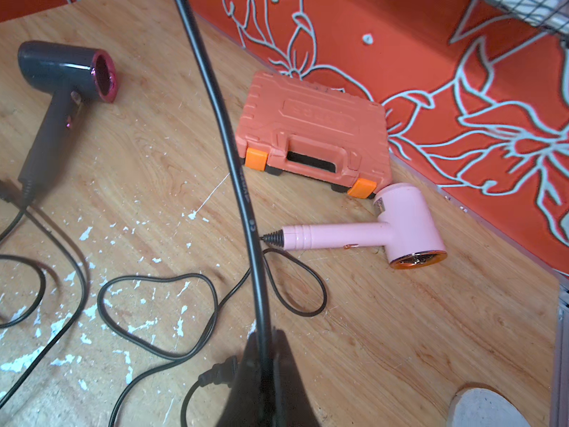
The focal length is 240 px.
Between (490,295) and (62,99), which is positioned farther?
(490,295)

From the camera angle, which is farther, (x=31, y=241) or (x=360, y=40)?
(x=360, y=40)

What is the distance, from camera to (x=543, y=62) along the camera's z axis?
1.125 feet

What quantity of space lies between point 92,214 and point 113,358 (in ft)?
0.60

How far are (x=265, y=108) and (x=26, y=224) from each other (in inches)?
14.92

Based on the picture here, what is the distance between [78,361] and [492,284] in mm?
603

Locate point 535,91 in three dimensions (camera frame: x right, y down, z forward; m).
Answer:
(0.356, -0.162, 0.364)

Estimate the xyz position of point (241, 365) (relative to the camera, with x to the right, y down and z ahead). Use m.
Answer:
(-0.014, 0.044, 0.075)

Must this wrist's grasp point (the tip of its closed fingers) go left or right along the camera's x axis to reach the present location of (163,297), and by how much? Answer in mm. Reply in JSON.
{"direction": "left", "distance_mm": 150}

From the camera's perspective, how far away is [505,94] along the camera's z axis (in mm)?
382

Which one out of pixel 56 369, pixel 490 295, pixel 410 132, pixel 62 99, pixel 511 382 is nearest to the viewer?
pixel 56 369

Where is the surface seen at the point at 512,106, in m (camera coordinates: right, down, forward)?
(0.345, -0.152, 0.386)

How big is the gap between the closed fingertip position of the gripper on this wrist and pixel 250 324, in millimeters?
235

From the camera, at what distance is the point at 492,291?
0.42 meters

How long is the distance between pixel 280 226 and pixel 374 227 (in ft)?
0.47

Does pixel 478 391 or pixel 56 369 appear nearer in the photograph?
pixel 56 369

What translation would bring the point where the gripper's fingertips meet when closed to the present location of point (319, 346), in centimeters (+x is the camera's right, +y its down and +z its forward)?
(5.0, 11.3, 22.5)

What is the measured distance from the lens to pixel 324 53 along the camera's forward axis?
0.49 metres

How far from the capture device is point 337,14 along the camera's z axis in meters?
0.44

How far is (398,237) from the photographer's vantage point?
0.36 meters

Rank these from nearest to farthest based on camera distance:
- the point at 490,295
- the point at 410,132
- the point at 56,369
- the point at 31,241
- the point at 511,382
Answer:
the point at 56,369
the point at 31,241
the point at 511,382
the point at 490,295
the point at 410,132

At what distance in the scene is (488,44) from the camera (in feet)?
1.18

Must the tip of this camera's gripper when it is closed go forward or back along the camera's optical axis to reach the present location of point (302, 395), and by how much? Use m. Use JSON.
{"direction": "back", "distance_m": 0.030}

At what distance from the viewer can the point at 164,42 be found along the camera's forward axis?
0.51 meters

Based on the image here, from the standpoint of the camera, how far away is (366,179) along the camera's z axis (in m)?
0.40

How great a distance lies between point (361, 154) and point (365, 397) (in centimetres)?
32.3

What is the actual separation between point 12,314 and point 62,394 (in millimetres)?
106
